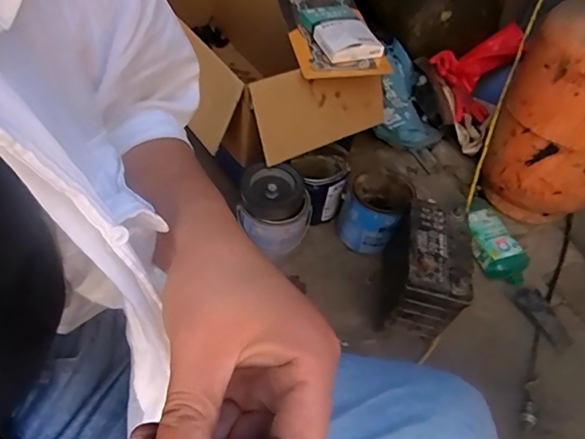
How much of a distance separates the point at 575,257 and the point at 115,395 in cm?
119.5

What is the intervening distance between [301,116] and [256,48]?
25.01 inches

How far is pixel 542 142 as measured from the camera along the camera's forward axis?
43.82 inches

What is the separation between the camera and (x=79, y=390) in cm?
39.0

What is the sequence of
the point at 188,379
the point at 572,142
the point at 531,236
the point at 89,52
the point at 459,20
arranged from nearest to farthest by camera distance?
the point at 188,379, the point at 89,52, the point at 572,142, the point at 531,236, the point at 459,20

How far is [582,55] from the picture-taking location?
0.975 meters

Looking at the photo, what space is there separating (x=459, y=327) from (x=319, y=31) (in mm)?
749

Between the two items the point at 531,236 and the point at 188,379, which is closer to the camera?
the point at 188,379

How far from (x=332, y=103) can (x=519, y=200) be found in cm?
55.3

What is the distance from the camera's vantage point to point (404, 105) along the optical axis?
55.49 inches

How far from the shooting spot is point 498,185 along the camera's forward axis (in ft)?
4.043

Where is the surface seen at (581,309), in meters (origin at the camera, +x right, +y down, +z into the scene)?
(0.689, 0.219, 1.138)

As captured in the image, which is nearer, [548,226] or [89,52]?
[89,52]

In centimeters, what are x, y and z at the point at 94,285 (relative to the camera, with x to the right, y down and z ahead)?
(-16.8, 5.6, 37.3)

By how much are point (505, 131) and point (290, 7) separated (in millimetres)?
636

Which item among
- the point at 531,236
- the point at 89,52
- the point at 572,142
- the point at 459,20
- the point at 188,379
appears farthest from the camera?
the point at 459,20

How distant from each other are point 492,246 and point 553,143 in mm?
267

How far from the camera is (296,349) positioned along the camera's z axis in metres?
0.177

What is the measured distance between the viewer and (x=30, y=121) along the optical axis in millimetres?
166

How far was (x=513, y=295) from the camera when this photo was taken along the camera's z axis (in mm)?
1132

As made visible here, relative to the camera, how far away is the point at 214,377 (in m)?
0.174

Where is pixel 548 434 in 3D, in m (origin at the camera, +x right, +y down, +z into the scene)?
(0.482, 0.409, 0.882)

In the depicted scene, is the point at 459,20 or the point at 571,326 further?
the point at 459,20
